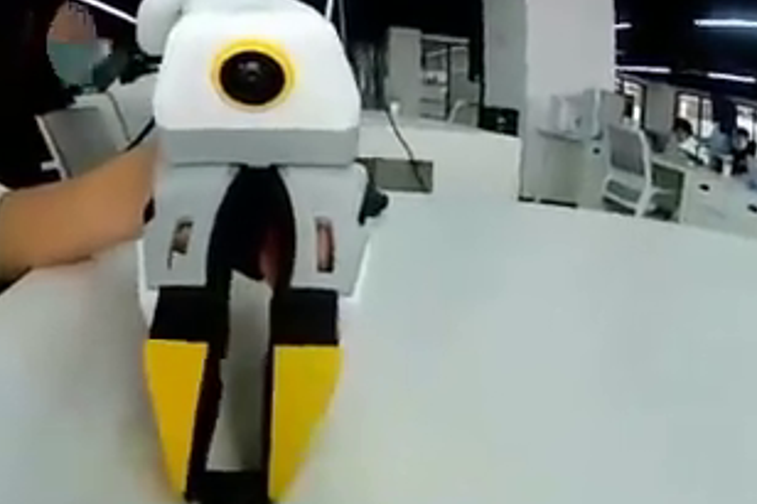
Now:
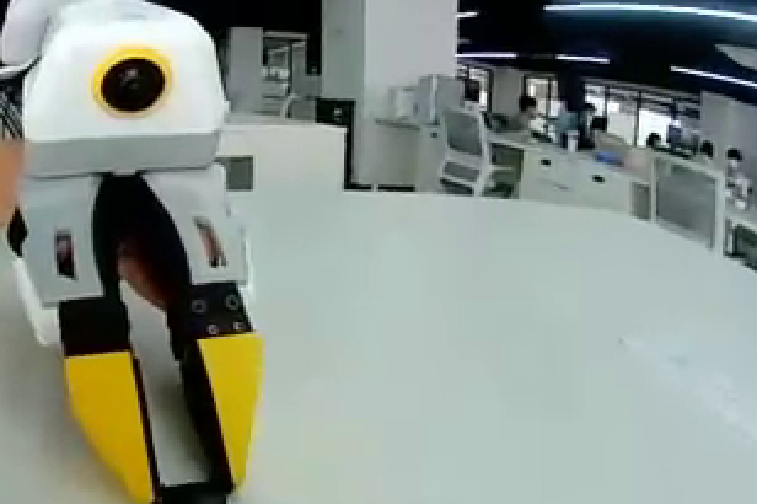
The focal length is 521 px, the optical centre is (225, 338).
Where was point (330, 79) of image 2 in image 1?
[492, 87]
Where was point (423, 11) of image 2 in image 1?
[581, 20]
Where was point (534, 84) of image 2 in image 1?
[686, 102]
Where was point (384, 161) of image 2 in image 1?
[546, 174]
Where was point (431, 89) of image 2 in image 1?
[594, 103]
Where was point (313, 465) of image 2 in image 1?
[647, 436]
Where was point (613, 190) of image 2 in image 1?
out of view
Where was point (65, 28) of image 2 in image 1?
moved
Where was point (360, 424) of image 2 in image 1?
[663, 409]
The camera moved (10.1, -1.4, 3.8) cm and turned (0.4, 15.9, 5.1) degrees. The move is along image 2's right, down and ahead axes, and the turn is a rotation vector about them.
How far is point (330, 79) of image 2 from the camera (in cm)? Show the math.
Match in image 1: (492, 87)
Lens distortion: too large to triangulate
Estimated depth ≈ 470.2 cm
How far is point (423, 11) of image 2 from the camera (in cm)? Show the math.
Match in image 1: (581, 20)
Lens distortion: too large to triangulate
Estimated depth ≈ 390.3 cm
